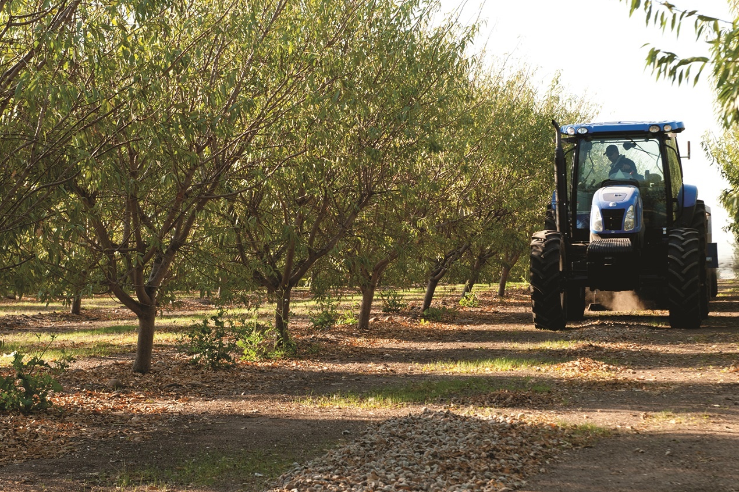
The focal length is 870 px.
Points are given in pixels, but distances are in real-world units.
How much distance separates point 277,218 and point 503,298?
20.4 meters

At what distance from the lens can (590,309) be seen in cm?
1957

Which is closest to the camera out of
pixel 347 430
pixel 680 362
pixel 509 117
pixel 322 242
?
pixel 347 430

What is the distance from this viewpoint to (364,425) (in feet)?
31.4

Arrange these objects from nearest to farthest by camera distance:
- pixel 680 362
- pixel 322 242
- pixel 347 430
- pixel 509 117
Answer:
pixel 347 430
pixel 680 362
pixel 322 242
pixel 509 117

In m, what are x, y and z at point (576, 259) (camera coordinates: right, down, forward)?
(4.04, 0.27, 16.87)

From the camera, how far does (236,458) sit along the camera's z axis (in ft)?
26.9

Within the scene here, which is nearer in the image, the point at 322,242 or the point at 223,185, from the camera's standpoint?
the point at 223,185

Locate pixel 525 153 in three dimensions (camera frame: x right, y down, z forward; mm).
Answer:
(3799, -2242, 21063)

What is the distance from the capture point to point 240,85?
36.1 feet

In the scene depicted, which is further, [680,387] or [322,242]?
[322,242]

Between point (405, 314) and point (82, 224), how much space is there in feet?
56.4

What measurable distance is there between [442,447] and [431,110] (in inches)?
314

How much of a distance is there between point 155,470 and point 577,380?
6579 mm

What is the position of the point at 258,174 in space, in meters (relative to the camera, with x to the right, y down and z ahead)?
(-1.63, -1.05, 12.66)

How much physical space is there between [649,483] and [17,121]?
6.83m

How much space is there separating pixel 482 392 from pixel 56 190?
6012 millimetres

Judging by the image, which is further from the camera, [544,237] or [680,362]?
[544,237]

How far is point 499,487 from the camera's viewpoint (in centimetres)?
685

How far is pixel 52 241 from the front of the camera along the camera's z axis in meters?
9.01

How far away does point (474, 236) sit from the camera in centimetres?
2221

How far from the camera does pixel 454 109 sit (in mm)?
16840

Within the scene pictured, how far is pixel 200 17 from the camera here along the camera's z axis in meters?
11.2
